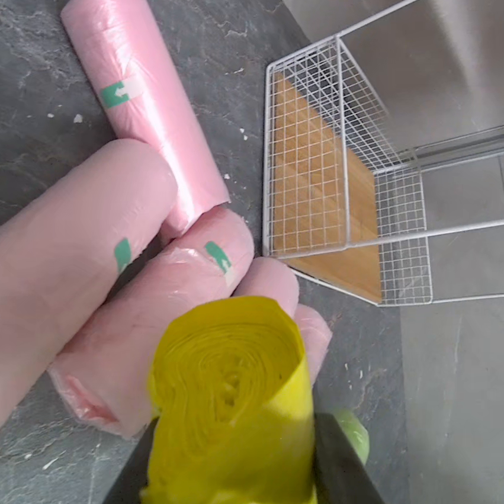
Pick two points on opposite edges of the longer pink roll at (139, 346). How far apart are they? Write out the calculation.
True size ≈ 13.7 cm
Edge pixels: (78, 417), (246, 225)
Size in pixels = √((246 − 78)² + (417 − 225)²) = 255 px
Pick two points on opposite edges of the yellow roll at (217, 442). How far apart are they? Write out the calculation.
True size ≈ 3.0 cm
Edge pixels: (153, 442), (313, 442)
Size in pixels = 313 − 153 = 160 px
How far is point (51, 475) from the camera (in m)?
0.186
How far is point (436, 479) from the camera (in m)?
0.622
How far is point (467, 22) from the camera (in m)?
0.531
